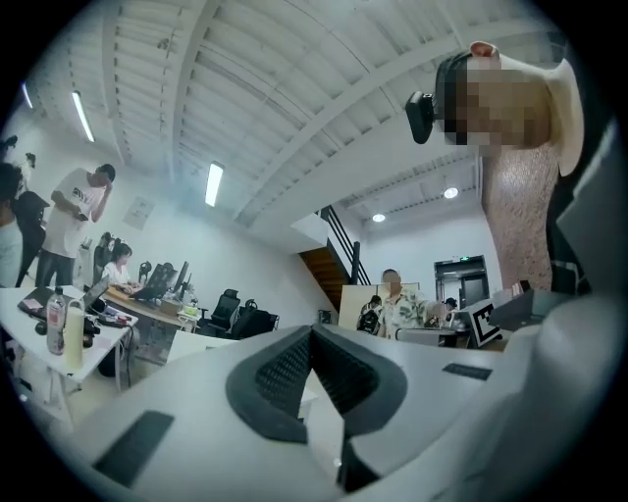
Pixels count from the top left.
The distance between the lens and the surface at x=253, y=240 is 462 centimetres.
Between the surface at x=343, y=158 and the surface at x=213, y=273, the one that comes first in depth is the surface at x=343, y=158.
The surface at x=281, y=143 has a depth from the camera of 200 centimetres.
